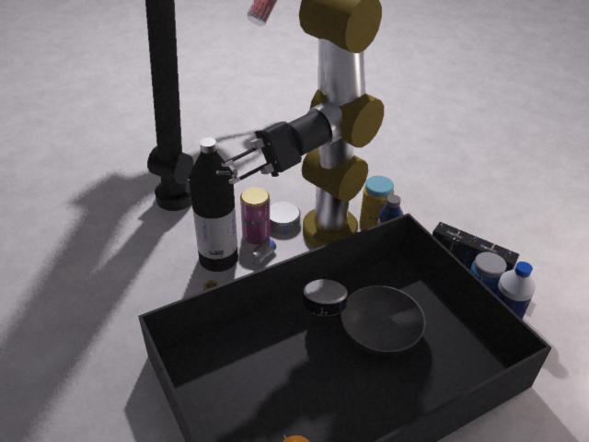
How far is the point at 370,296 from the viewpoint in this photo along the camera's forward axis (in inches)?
46.67

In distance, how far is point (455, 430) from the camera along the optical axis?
1003 mm

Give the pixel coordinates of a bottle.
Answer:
(213, 210)

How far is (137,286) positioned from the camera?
1239 millimetres

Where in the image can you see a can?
(284, 217)

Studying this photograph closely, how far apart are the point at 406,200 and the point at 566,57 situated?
108.9cm

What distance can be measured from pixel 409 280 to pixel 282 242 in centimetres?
30.4

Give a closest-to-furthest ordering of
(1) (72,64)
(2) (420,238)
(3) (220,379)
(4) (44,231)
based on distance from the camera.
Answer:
1. (3) (220,379)
2. (2) (420,238)
3. (4) (44,231)
4. (1) (72,64)

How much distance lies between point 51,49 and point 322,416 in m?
1.696

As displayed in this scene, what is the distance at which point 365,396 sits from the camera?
1.049 metres

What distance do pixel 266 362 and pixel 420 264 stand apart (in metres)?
0.407

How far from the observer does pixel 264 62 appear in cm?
203.3

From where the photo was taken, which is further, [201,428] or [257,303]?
[257,303]

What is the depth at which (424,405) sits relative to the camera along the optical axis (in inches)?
40.83

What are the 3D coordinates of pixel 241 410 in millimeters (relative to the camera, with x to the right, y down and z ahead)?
(-93, 334, 1023)

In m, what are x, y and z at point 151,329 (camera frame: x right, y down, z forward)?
(-0.261, 0.197, 1.058)

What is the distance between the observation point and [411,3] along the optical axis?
2.468 metres

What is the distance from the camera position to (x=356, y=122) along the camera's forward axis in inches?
41.60

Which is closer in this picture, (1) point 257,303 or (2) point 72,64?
(1) point 257,303
